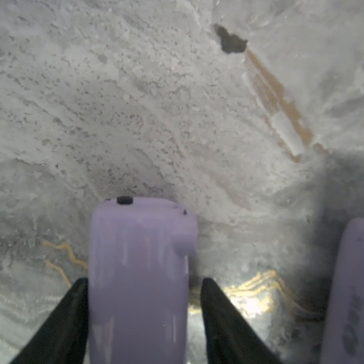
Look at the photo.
> What's the distance to the grey marbled worktop at (5,99) from the camera position? Round it. Answer in a sentence.
Measured from the camera, the grey marbled worktop at (5,99) is 9 centimetres away.
> between the point at (263,311) and the point at (21,15) which is further from camera
Answer in a sentence.
Given the point at (263,311) and the point at (21,15), the farther one from the lens is the point at (263,311).
> Of the point at (94,344) and the point at (353,62), is the latter farther from the camera? Write 1 for yes and 0 for no.
1
> is the point at (202,361) nearer to camera compared to the point at (283,0)
Write 1 for yes and 0 for no.
0
> Can you tell how far the point at (315,61) is from the camera? Round it. Answer in a sentence.
The z-distance from the camera to the point at (315,61) is 10 centimetres.
> how far apart the point at (21,15) and the grey marbled worktop at (5,99)
Round it. Answer in a sentence.
Measured point to point, the point at (21,15) and the grey marbled worktop at (5,99) are 3 centimetres apart.
> need distance the point at (263,311) to the point at (315,61)
Round it. Answer in a sentence.
The distance of the point at (263,311) from the point at (315,61) is about 10 centimetres.
